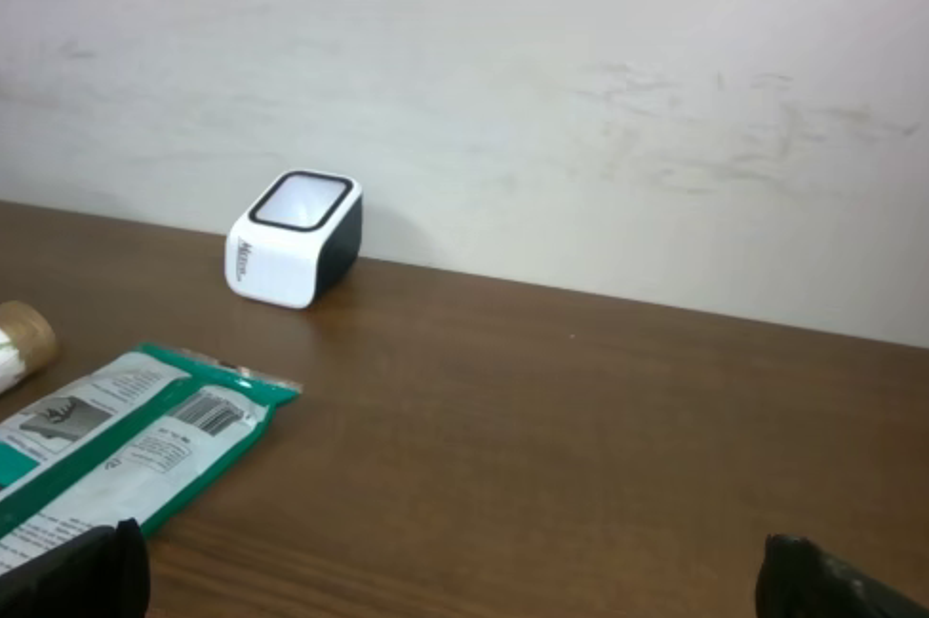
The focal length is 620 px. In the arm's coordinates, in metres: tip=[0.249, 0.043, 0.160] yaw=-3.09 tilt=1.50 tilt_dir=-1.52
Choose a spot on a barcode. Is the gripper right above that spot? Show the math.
Barcode: at (208, 411)
Where the gripper would land: below the image
Offset right in the image ≈ -0.133 m
Offset up in the image ≈ 0.239 m
Image right, in the arm's axes = (cos(yaw), sin(yaw)) = (cos(-3.09), sin(-3.09)) = (-0.999, -0.052)
Image up, in the arm's axes = (-sin(yaw), cos(yaw)) = (0.052, -0.999)
Move = offset right · image right + offset up · image up = -0.133 · (-0.999, -0.052) + 0.239 · (0.052, -0.999) = (0.145, -0.232) m
Goal = tip + move = (0.249, 0.043) + (0.145, -0.232) = (0.394, -0.189) m
Length of the move = √(0.145² + (-0.232)²) = 0.274 m
Lined up (within 0.02 m)? 0.274 ≥ 0.02, so no
